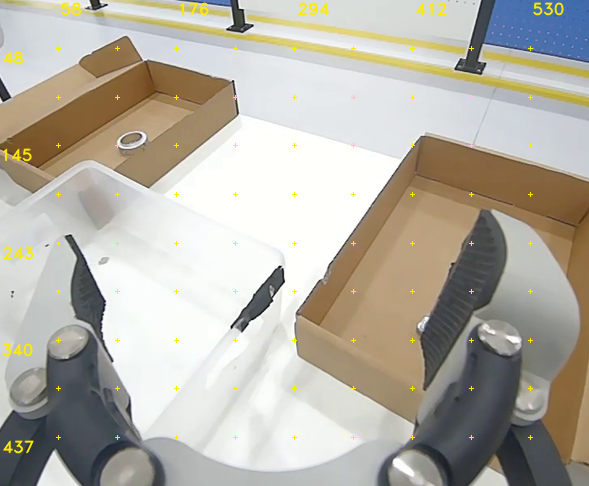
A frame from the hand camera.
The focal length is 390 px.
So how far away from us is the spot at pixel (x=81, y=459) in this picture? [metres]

0.066 m

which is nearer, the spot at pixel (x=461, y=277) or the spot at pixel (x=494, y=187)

The spot at pixel (x=461, y=277)

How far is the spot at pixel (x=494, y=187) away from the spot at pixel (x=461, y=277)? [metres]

0.446 m

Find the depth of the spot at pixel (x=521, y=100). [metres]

1.671 m

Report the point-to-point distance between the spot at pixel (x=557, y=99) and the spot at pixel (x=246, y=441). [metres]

1.976 m

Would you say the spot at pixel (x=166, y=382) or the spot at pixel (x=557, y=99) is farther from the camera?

The spot at pixel (x=557, y=99)

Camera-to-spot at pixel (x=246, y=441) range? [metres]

0.342 m

